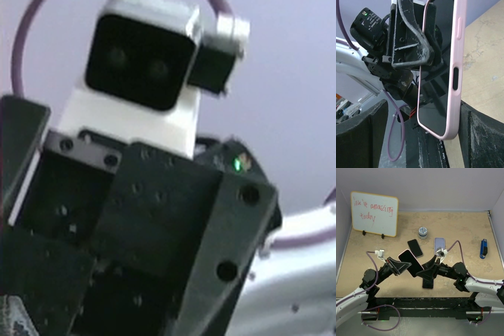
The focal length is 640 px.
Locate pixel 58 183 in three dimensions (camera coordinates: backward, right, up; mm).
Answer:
(-268, -46, -6)

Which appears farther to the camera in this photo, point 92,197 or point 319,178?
point 319,178

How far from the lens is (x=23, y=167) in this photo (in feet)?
0.801

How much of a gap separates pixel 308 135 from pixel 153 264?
0.571m

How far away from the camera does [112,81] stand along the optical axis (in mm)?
279

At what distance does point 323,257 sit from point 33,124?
0.909 ft

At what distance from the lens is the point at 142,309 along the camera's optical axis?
257mm

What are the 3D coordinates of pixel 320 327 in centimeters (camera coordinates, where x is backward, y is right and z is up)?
(-55.0, 11.6, -12.8)

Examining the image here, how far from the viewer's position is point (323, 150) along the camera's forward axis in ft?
2.632

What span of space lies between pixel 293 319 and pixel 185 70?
1.040 ft

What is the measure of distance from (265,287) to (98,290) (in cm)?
21.3

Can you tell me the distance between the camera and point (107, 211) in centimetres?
25.6

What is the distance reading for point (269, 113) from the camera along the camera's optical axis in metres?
0.791

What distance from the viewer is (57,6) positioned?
2.468ft

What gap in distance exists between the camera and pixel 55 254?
24.9 centimetres

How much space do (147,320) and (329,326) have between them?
32.9 centimetres

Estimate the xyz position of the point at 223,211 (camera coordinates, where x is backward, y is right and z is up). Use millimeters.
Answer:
(-248, 19, -16)

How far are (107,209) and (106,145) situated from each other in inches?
1.26

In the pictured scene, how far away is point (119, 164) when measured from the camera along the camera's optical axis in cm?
26.0
